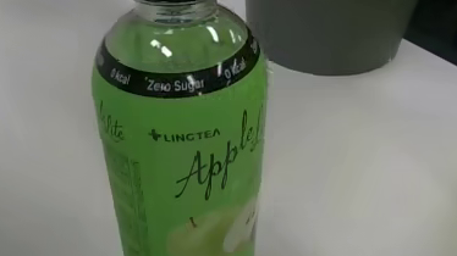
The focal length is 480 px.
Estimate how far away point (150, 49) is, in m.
0.146
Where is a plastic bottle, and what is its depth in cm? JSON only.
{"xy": [181, 99], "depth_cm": 14.6}
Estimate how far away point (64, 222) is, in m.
0.314
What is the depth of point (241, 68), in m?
0.153
